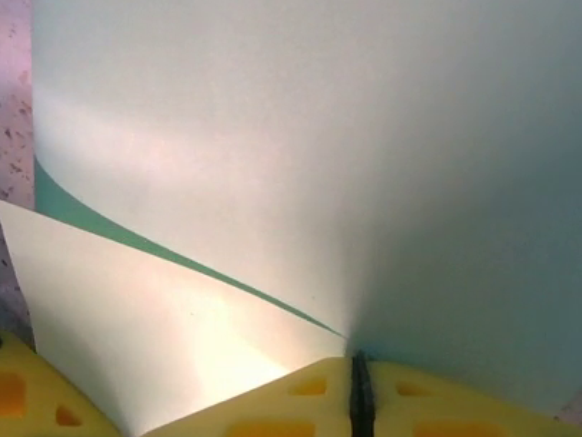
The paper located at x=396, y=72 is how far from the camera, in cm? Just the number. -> 6.8
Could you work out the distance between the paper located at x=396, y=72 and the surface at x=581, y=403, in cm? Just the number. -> 5.2
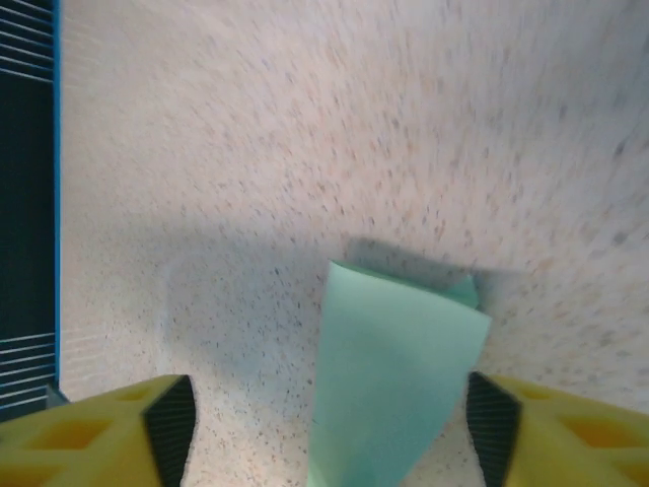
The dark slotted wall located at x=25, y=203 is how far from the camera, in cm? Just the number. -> 65.3
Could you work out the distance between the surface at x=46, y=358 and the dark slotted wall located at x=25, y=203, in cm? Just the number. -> 27.0
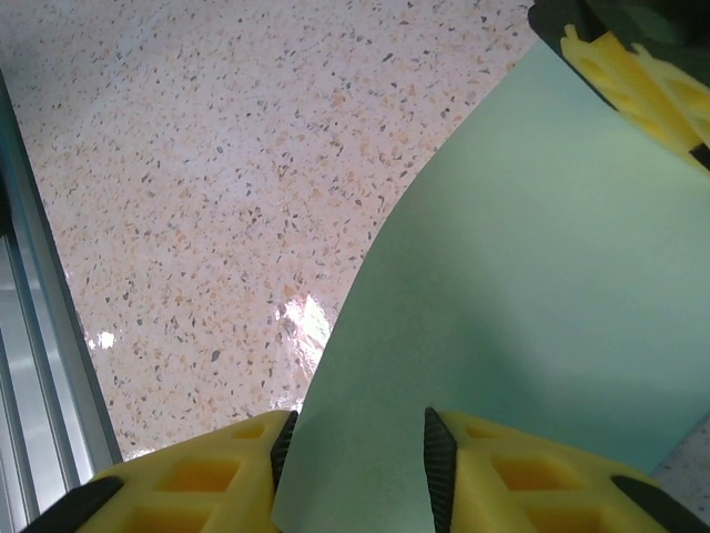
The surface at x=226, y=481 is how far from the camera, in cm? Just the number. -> 7.2
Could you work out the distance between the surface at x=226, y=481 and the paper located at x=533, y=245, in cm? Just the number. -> 10.1
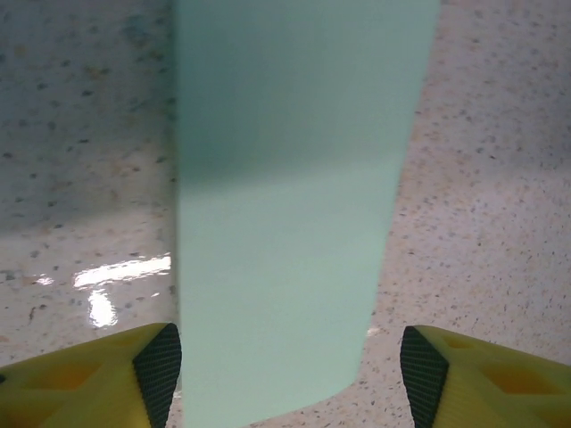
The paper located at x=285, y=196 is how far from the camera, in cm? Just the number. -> 14.7
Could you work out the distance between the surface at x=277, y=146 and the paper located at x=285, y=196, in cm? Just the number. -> 2.2
